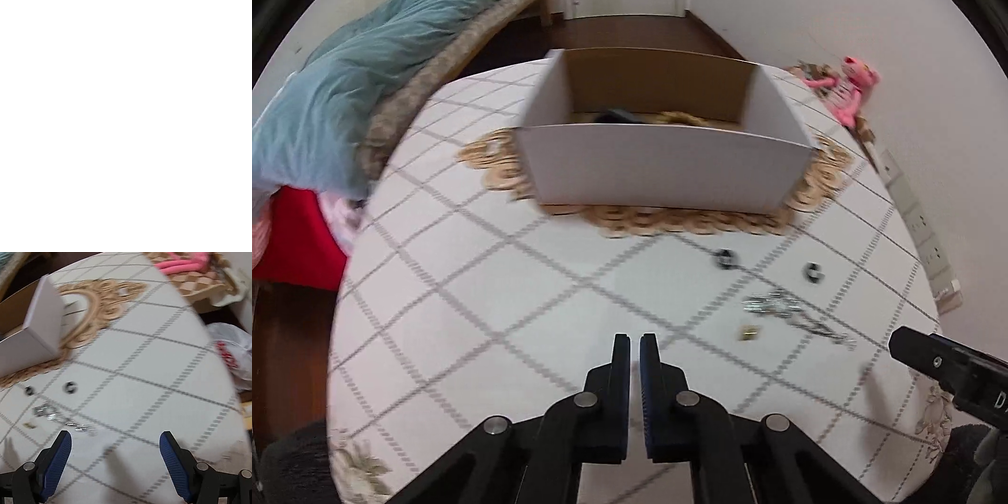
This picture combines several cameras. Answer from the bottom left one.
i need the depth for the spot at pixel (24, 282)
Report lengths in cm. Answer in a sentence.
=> The camera's distance to the spot at pixel (24, 282) comes out to 139.6 cm.
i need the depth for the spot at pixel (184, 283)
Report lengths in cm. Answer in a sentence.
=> The camera's distance to the spot at pixel (184, 283) comes out to 52.9 cm.
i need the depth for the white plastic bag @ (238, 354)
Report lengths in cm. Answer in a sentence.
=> The camera's distance to the white plastic bag @ (238, 354) comes out to 42.3 cm.
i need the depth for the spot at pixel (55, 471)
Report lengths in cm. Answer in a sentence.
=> The camera's distance to the spot at pixel (55, 471) comes out to 6.8 cm.
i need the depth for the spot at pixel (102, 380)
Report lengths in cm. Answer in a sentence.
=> The camera's distance to the spot at pixel (102, 380) comes out to 18.1 cm.
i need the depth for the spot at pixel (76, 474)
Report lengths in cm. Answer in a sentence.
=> The camera's distance to the spot at pixel (76, 474) comes out to 14.5 cm.
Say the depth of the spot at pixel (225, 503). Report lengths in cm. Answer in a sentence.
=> From the lens, the spot at pixel (225, 503) is about 10.2 cm away.
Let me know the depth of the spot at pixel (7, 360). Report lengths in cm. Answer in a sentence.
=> From where the picture was taken, the spot at pixel (7, 360) is about 18.6 cm away.
